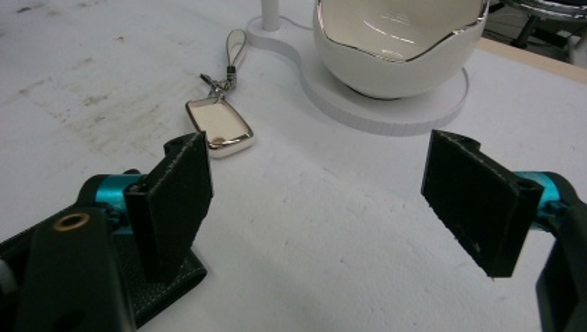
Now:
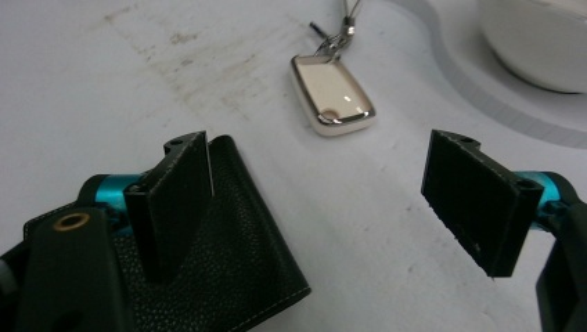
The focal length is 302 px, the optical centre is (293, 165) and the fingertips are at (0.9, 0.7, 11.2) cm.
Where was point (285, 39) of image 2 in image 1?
[184, 89]
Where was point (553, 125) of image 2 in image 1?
[381, 122]
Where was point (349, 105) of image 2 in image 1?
[234, 132]
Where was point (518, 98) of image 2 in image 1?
[359, 108]
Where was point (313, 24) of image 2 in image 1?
[203, 75]
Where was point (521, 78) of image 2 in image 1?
[360, 93]
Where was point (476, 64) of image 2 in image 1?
[329, 88]
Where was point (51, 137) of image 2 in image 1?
out of view
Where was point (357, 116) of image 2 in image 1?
[240, 139]
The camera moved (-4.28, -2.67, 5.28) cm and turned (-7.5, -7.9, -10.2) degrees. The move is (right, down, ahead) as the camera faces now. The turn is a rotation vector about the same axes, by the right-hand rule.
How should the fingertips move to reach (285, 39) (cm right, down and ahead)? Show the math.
Same point in image 1: (184, 89)
Lens distortion: small
With the camera's turn undone = (184, 89) rotated by (7.5, 7.9, 10.2) degrees = (244, 34)
Shift in x = 244 - 285 = -41 px
Pixels from centre = 244 - 293 = -49 px
Depth = (focal length * move right - pixels from centre * move ahead) / shift = (302 * (-4.28) - (-49) * 5.28) / (-41) = (-1292.56 - (-258.72)) / (-41) = -1033.84 / (-41) = 25.2 cm
Right of the camera = (x - centre x) * depth / focal length = (285 - 293) * 25.2 / 302 = -0.7 cm
Down from the camera = (y - centre y) * depth / focal length = (39 - 165) * 25.2 / 302 = -10.5 cm
From the fingertips = (right, down, depth) - fingertips = (-0.7, -10.5, 25.2) - (0.9, 0.7, 11.2) = (-1.6, -11.2, 14.0) cm
If I closed now, would that point be between the fingertips? no
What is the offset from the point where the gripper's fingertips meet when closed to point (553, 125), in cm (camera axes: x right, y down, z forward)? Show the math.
Same point in image 1: (381, 122)
Lens distortion: small
With the camera's turn undone = (381, 122) rotated by (7.5, 7.9, 10.2) degrees = (442, 99)
Shift in x = 442 - 553 = -111 px
Pixels from centre = 442 - 293 = 149 px
Depth = (focal length * move right - pixels from centre * move ahead) / shift = (302 * (-4.28) - 149 * 5.28) / (-111) = (-1292.56 - 786.72) / (-111) = -2079.28 / (-111) = 18.7 cm
Right of the camera ≈ 16.3 cm
Down from the camera ≈ -2.5 cm
From the fingertips = (right, down, depth) - fingertips = (16.3, -2.5, 18.7) - (0.9, 0.7, 11.2) = (15.4, -3.2, 7.5) cm
If I closed now, would that point be between the fingertips? no
